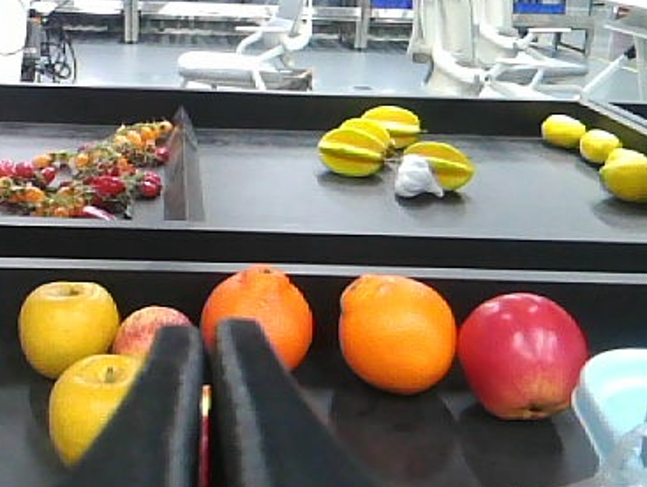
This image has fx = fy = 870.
**Range to the spot at (x=542, y=156)?**
4.9 ft

**How far off is the spot at (x=189, y=253) from whoever took this picture?**
2.8 ft

**is the camera less than 5.4 ft away from the spot at (x=381, y=202)
Yes or no?**
yes

**which is deeper the spot at (x=163, y=96) or the spot at (x=381, y=424)**
the spot at (x=163, y=96)

**What's the distance from my viewpoint to the spot at (x=265, y=117)?**
5.0 ft

**Now find how far the spot at (x=381, y=202) is from the spot at (x=189, y=253).**
1.3 ft

